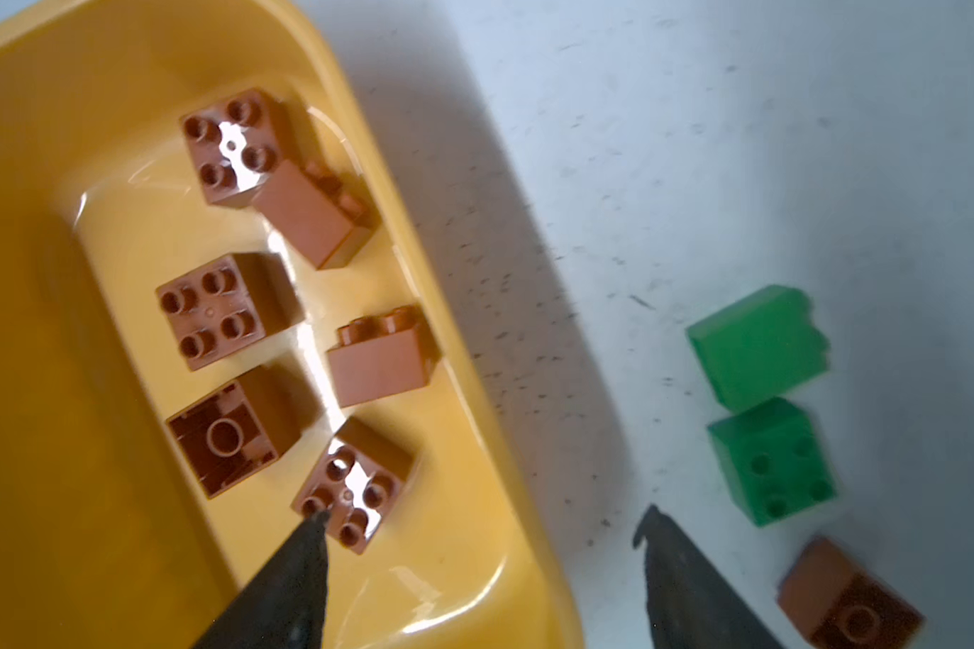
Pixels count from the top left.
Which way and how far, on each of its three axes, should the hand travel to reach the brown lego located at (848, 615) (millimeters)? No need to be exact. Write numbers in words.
One hundred thirty-two millimetres to the right; ninety-eight millimetres down; thirty-nine millimetres forward
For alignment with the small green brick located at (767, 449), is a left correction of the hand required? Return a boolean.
False
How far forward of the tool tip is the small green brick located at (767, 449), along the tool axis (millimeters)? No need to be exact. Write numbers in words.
Sixty-four millimetres
